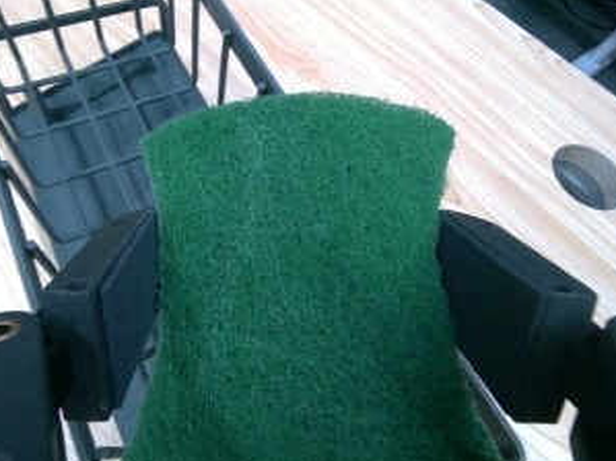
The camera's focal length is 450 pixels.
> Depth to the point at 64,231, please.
199 mm
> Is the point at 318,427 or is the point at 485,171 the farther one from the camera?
the point at 485,171
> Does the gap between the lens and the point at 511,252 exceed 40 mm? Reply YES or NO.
YES
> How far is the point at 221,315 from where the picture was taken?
81 mm
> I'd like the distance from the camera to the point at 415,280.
89 mm
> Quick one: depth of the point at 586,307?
71 mm
